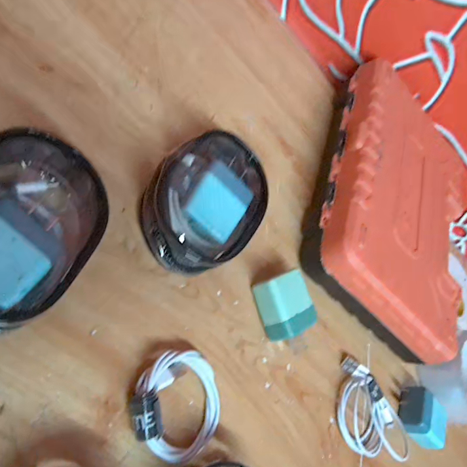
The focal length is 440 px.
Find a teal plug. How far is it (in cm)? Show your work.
Pixel: (283, 300)
Endpoints: (260, 316), (310, 297)
Size in pixels = sqrt((310 - 260)**2 + (316 - 297)**2) = 53 px
True size ~ 4.3 cm
Depth = focal length * true size / size in pixels = 440 * 4.3 / 53 = 35.7 cm
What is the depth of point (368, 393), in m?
0.401
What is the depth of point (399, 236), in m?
0.403
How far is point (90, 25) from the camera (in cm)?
32.1
